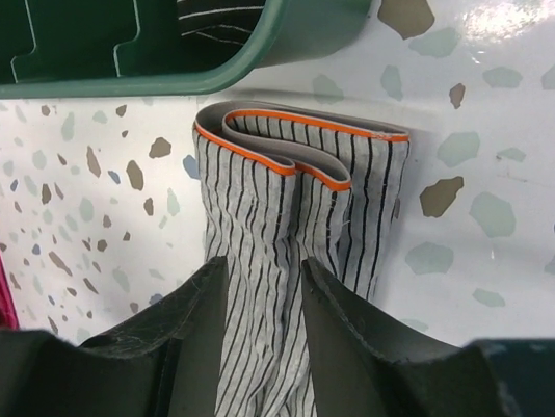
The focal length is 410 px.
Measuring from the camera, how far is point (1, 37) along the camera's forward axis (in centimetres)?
19.5

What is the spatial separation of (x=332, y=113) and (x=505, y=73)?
0.065m

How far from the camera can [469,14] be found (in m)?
0.140

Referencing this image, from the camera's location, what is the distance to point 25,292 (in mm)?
385

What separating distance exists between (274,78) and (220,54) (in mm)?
47

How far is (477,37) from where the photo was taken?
0.462 ft

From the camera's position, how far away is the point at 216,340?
11.8cm

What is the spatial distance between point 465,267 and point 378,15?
104 millimetres

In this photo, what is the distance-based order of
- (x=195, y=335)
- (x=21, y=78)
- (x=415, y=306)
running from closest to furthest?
(x=195, y=335) → (x=21, y=78) → (x=415, y=306)

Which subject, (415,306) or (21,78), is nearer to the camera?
(21,78)

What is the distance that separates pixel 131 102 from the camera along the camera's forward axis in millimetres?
234

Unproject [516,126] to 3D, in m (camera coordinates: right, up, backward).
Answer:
(0.082, 0.028, -0.143)

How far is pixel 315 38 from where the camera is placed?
0.123 metres

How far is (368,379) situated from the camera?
0.173 ft

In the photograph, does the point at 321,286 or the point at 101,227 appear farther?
the point at 101,227

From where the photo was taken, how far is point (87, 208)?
289mm

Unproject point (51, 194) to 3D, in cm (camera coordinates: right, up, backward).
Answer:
(-17.4, 1.0, -30.8)

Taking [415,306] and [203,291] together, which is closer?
[203,291]

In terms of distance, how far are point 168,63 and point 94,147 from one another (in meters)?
0.154

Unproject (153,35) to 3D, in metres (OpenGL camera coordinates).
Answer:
(-0.040, 0.056, -0.131)

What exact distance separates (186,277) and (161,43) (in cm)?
15.7

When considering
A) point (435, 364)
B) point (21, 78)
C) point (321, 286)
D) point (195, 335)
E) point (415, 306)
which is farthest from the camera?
point (415, 306)

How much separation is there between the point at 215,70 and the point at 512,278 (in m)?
0.135
